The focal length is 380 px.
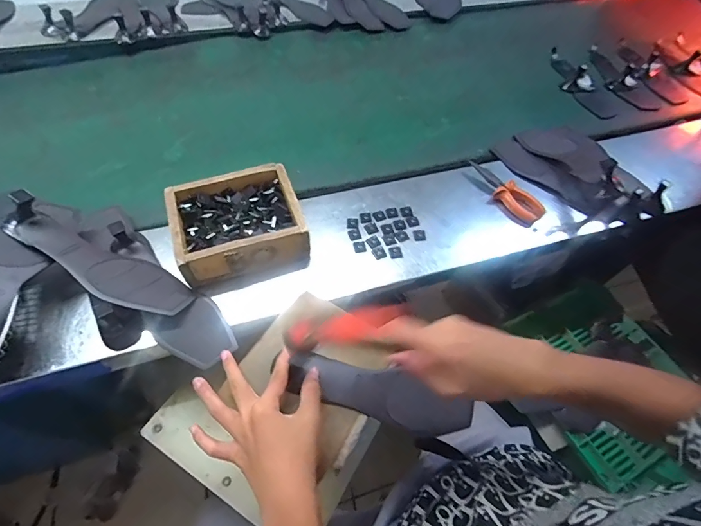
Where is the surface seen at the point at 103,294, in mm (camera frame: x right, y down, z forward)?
(-308, 39, 472)

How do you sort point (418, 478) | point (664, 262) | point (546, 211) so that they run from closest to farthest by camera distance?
point (418, 478) < point (546, 211) < point (664, 262)

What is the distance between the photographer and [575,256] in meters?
0.884

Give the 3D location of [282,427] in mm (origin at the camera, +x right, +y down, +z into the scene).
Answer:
(-68, 164, 378)

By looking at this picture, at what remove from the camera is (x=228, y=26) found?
2.991ft

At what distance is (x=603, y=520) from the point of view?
11.00 inches

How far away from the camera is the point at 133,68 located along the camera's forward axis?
0.852 meters

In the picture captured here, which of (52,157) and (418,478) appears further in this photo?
(52,157)

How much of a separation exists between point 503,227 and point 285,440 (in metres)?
0.485

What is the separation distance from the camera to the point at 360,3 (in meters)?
1.005

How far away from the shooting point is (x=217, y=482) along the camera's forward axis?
0.512m

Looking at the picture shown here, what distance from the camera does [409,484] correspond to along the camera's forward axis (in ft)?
1.796

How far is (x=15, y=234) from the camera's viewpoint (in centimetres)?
48.2

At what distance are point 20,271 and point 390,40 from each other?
91.6 centimetres

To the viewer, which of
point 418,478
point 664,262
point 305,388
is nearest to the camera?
point 305,388

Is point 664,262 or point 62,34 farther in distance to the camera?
point 62,34

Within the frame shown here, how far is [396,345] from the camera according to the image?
0.327m

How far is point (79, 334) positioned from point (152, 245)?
0.154 metres

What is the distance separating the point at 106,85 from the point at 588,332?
1.146m

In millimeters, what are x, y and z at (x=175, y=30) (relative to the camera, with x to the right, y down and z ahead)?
(-409, -543, 884)

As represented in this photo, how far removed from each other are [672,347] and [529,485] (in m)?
0.653

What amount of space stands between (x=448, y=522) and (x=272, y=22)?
3.436 ft
